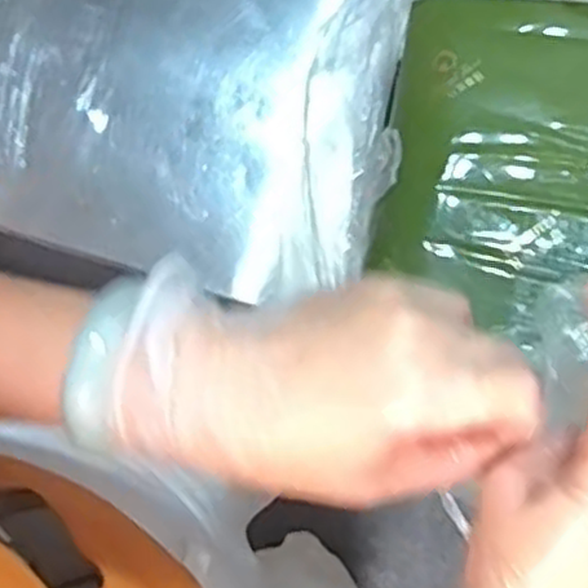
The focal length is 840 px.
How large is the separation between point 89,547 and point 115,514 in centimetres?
2.4

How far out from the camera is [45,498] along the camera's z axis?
399 mm

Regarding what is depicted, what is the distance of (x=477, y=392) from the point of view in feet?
0.857

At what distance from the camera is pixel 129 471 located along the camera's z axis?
0.466m

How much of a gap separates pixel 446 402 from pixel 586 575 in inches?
2.69

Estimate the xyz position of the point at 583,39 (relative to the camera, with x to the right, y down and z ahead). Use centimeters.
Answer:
(15.3, -13.5, 42.1)

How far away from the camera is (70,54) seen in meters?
0.599

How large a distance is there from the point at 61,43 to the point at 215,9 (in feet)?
0.365

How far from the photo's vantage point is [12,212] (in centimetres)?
59.1

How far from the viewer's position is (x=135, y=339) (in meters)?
0.286

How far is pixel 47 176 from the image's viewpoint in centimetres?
59.2

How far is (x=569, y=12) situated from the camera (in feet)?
1.418

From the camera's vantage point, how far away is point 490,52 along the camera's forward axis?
42.5cm

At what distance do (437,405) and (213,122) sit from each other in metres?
0.368

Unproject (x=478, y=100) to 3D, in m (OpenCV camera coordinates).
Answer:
(0.096, -0.101, 0.422)

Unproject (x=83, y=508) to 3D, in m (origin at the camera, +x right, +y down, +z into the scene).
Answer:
(-0.094, 0.096, 0.402)
